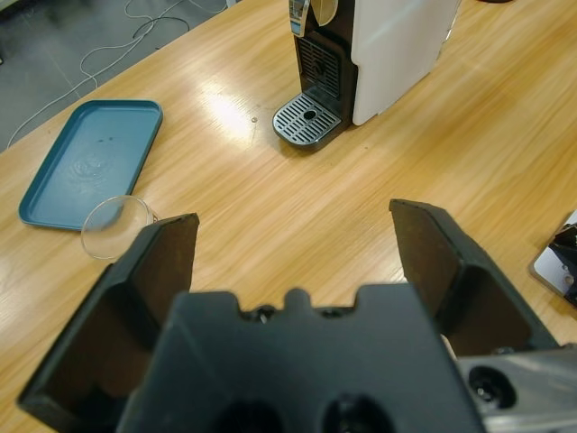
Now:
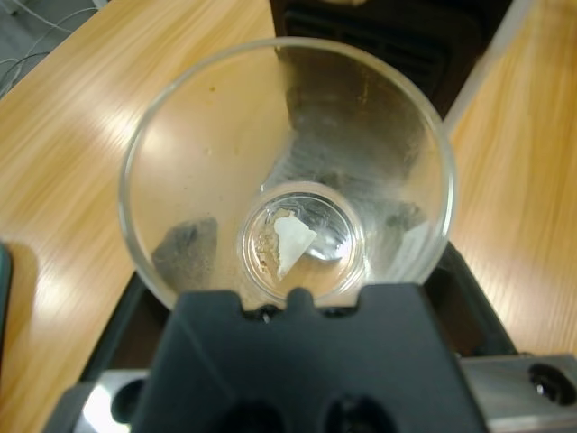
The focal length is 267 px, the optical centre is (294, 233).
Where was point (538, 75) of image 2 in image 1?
[459, 92]
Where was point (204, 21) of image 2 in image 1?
[286, 26]
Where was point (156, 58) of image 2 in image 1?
[254, 41]
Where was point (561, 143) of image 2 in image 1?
[446, 129]
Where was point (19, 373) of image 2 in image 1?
[155, 159]
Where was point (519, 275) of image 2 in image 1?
[383, 178]
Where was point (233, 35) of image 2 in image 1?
hidden
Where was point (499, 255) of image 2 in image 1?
[379, 168]
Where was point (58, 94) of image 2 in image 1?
[200, 49]
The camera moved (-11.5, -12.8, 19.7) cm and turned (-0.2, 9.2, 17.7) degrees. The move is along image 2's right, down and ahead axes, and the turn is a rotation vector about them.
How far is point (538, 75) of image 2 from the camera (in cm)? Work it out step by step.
Same point in image 1: (459, 92)
Lens distortion: too large to triangulate
Depth ≈ 23.6 cm
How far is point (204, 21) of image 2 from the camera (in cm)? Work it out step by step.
Same point in image 1: (286, 26)
Lens distortion: small
Corrected for the turn = (286, 26) rotated by (0.2, -9.2, -17.7) degrees = (177, 36)
Shift in x = 177 - 204 = -27 px
Pixels from centre = 177 - 294 = -117 px
Depth = (focal length × move right - pixels from centre × move ahead) / shift = (267 × (-11.5) - (-117) × 19.7) / (-27) = (-3070.5 - (-2304.9)) / (-27) = -765.6 / (-27) = 28.4 cm
